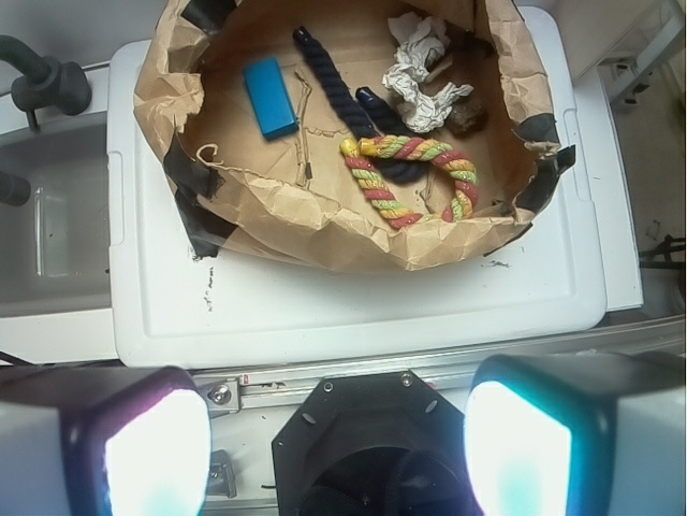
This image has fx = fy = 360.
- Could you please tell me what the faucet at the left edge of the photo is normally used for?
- Dispensing water
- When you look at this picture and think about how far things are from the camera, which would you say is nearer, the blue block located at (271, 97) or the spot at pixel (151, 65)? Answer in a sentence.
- Depth-wise, of the blue block located at (271, 97) and the spot at pixel (151, 65), the nearer is the spot at pixel (151, 65).
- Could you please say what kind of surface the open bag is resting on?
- A flat white plastic surface
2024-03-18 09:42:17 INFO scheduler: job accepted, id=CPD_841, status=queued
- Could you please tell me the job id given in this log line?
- CPD_841
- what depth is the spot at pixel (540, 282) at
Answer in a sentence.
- From the viewpoint of this photo, the spot at pixel (540, 282) is 301 millimeters away.
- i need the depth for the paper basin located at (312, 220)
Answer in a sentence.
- From the viewpoint of this photo, the paper basin located at (312, 220) is 195 millimeters away.
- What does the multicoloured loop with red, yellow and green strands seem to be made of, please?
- It seems to be made of twisted rope.
